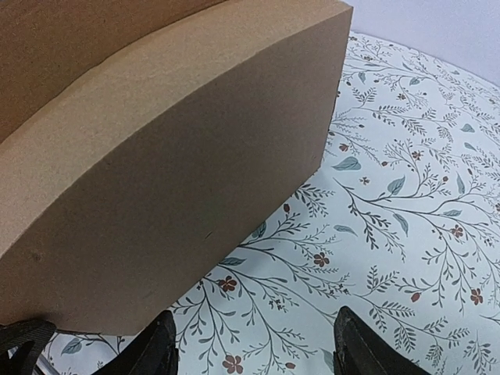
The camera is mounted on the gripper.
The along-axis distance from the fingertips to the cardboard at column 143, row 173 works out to 3.2 centimetres.
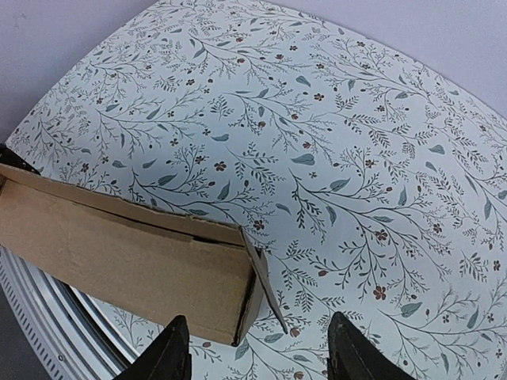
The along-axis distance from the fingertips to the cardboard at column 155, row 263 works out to 6.1 centimetres.
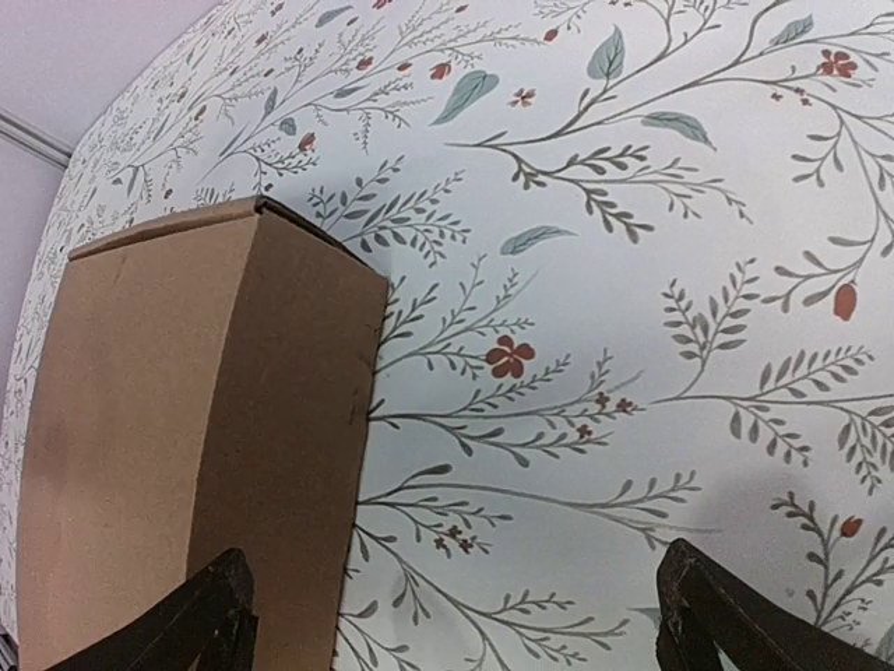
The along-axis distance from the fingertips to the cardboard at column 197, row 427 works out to 2.5 centimetres.
